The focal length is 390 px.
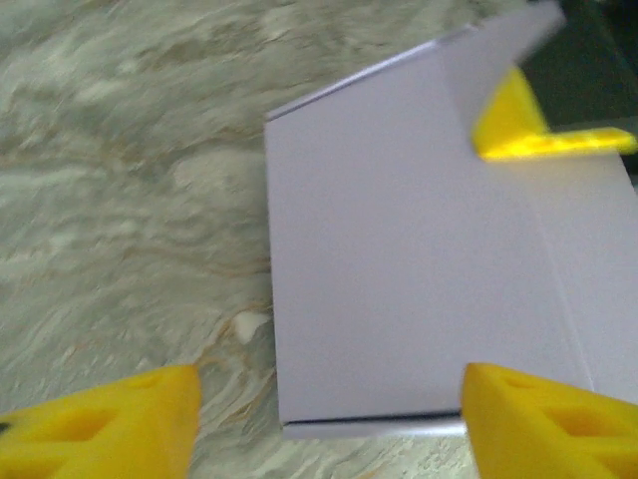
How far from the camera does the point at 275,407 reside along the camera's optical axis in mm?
233

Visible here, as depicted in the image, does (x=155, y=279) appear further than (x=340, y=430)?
Yes

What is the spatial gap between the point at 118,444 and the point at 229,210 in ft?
0.76

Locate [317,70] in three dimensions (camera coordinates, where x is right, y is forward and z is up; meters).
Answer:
(-0.006, 0.355, 0.154)

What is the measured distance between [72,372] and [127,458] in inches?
7.78

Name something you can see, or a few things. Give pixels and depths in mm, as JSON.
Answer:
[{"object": "paper box", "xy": [419, 279], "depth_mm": 191}]

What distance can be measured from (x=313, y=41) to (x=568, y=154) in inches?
10.79

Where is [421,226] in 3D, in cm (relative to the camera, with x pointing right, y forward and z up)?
(4.9, 19.6, 0.7)

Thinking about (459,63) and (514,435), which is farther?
(459,63)

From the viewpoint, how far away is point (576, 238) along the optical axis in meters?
0.16

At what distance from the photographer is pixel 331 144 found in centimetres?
23.5

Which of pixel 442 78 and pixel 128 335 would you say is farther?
pixel 128 335

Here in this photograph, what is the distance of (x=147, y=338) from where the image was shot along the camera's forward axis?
236mm

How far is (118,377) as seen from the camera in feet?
0.73

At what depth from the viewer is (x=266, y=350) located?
0.25m

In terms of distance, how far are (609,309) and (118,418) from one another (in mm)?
171

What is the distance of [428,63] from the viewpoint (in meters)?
0.21

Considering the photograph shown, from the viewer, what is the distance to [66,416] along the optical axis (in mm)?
69
